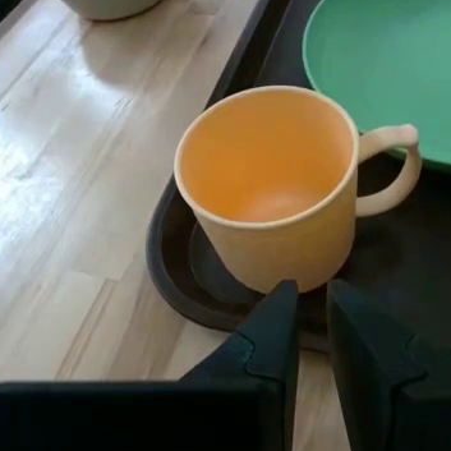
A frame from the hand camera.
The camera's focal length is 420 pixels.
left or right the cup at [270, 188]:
Left
